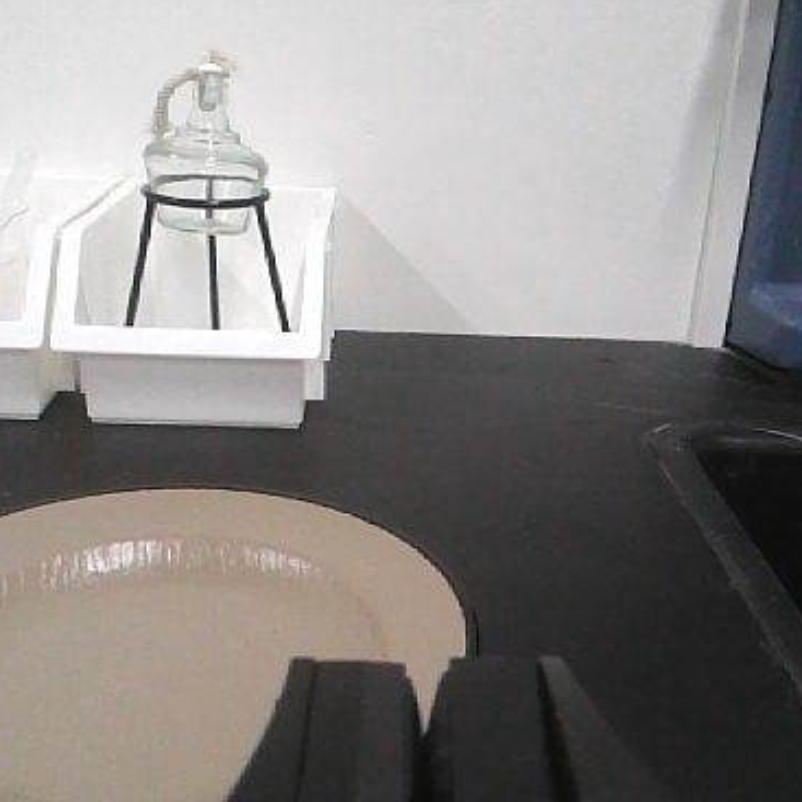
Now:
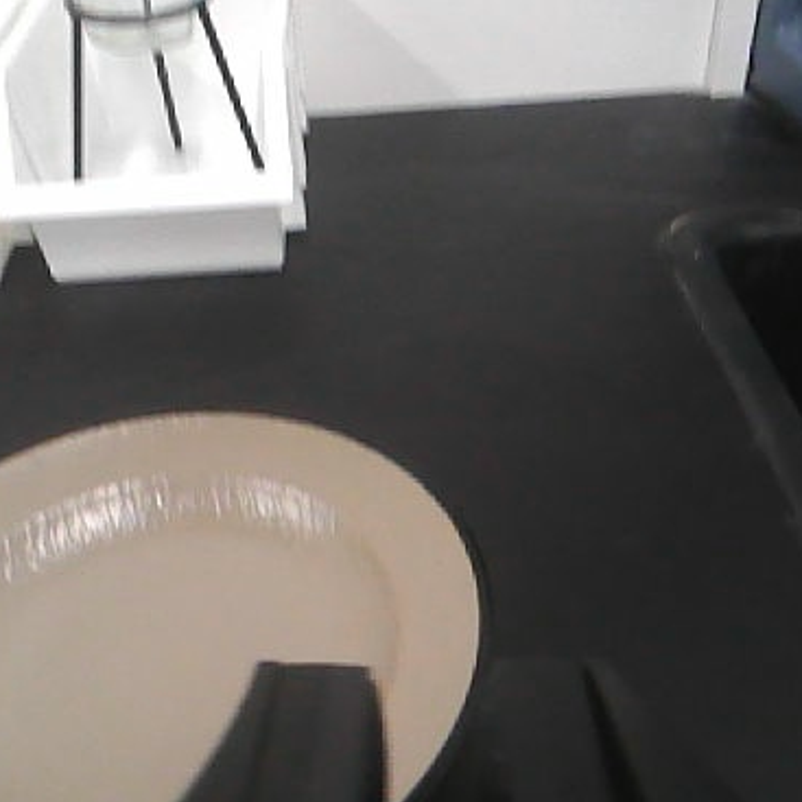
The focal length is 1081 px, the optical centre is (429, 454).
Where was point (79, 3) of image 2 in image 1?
[155, 190]
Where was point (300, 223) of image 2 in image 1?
[319, 396]
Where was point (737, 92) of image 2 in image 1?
[716, 345]
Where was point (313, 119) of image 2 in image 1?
[340, 330]
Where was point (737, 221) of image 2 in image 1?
[716, 431]
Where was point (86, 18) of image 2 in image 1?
[158, 201]
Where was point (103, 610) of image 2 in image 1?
[103, 640]
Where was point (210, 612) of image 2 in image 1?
[206, 651]
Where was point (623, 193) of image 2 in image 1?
[614, 403]
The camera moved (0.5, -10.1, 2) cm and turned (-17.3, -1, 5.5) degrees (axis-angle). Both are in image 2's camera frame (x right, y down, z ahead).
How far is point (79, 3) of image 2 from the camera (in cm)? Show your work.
In image 1: (155, 190)
Lens distortion: small
Corrected for the turn = (155, 190) rotated by (17.3, 1, -5.5) degrees = (97, -161)
Disparity in y = -161 - 3 = -164 px
Pixels from centre = -161 - 454 = -615 px
Depth = (focal length * move down - pixels from centre * move ahead) / disparity = (1081 * (-10.1) - (-615) * 2) / (-164) = (-10918.1 - (-1230)) / (-164) = -9688.1 / (-164) = 59.1 cm
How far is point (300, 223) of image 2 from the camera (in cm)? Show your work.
In image 1: (319, 396)
Lens distortion: small
Corrected for the turn = (319, 396) rotated by (17.3, 1, -5.5) degrees = (310, 65)
Disparity in y = 65 - 223 = -158 px
Pixels from centre = 65 - 454 = -389 px
Depth = (focal length * move down - pixels from centre * move ahead) / disparity = (1081 * (-10.1) - (-389) * 2) / (-158) = (-10918.1 - (-778)) / (-158) = -10140.1 / (-158) = 64.2 cm
